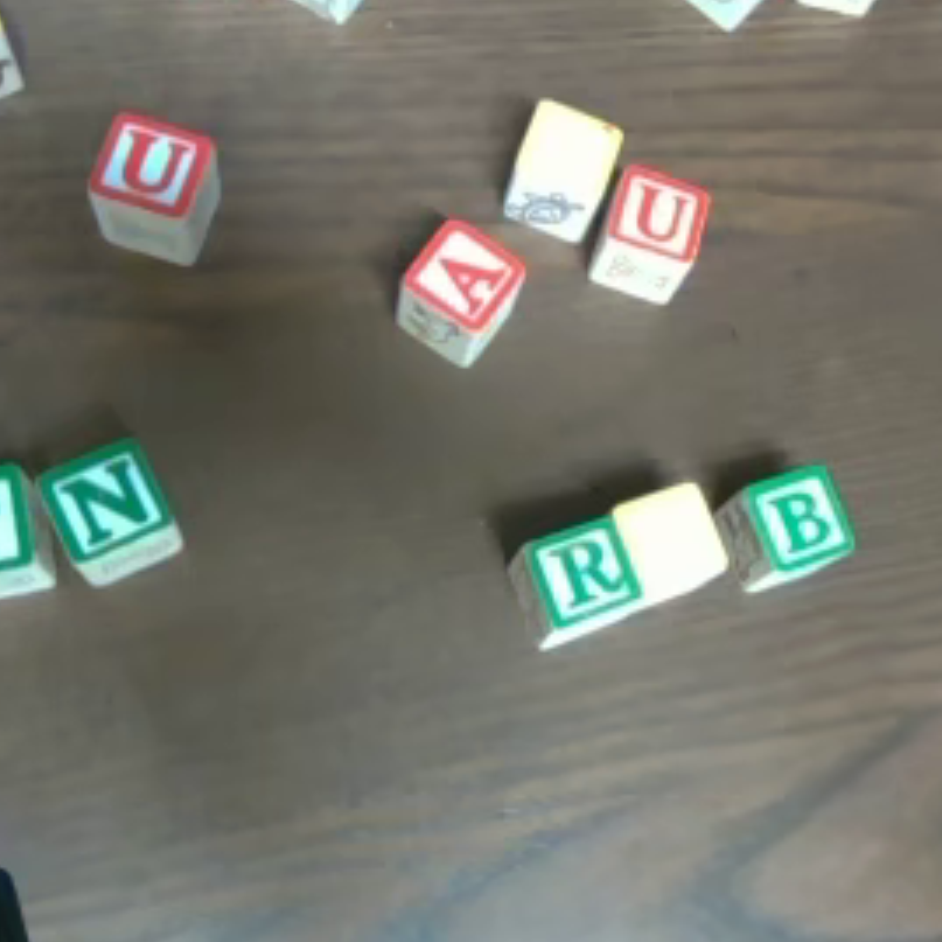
Query: How wide do my fingers need to spread to hold the green cube at pixel column 106, row 506?
Result: 3.0 cm
Query: Depth reading at the green cube at pixel column 106, row 506?
Result: 31.6 cm
Query: Tell me the distance from the viewpoint to the red-faced cube at pixel column 152, row 190.
Result: 34.1 cm
